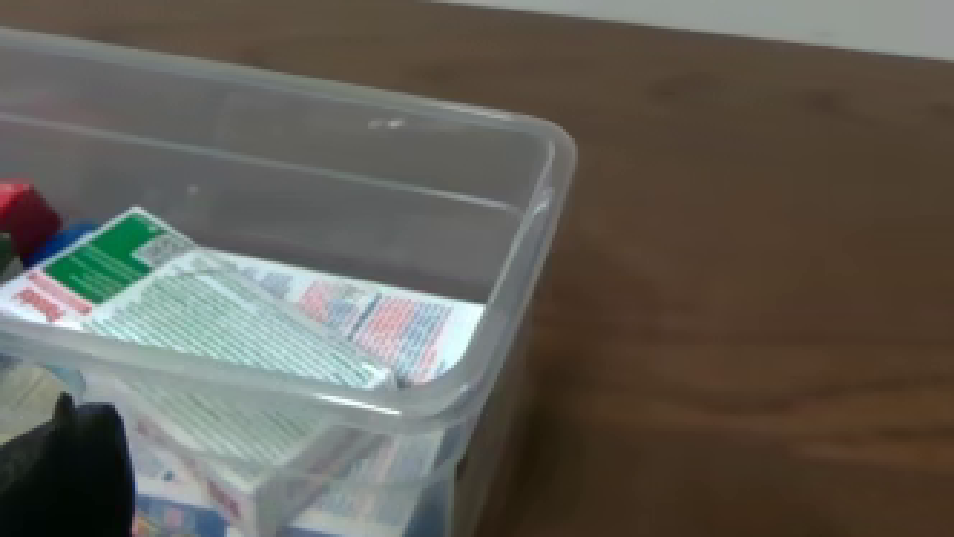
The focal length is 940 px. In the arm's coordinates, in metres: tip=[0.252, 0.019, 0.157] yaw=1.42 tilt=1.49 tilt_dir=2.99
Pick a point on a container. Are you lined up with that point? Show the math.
Container: pixel (515, 251)
Going straight down, the gripper lands: below the image
Offset right in the image ~ -0.018 m
Offset up in the image ~ 0.135 m
Image right, in the arm's axes = (cos(yaw), sin(yaw)) = (cos(1.42), sin(1.42)) = (0.150, 0.989)
Image up, in the arm's axes = (-sin(yaw), cos(yaw)) = (-0.989, 0.150)
Move = offset right * image right + offset up * image up = -0.018 * (0.150, 0.989) + 0.135 * (-0.989, 0.150) = (-0.136, 0.002) m
Goal = tip + move = (0.252, 0.019) + (-0.136, 0.002) = (0.116, 0.021) m
Length of the move = sqrt((-0.136)**2 + 0.002**2) = 0.136 m
Lined up (within 0.02 m)? 0.136 >= 0.02, so no
